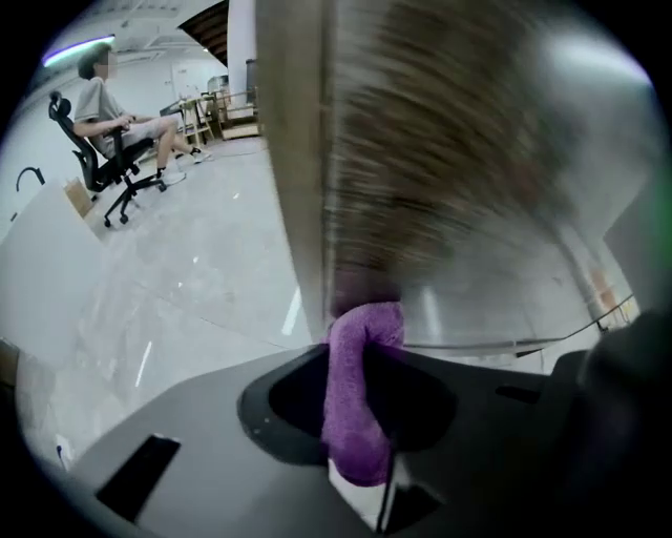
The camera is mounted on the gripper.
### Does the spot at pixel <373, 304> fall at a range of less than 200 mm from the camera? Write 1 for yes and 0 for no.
1

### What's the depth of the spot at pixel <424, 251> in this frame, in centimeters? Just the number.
7.2

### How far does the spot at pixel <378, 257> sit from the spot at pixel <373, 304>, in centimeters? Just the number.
3.8

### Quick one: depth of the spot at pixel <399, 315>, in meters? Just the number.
0.105

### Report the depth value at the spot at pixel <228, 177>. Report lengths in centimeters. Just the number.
91.3

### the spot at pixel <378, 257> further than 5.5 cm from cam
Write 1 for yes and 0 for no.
1

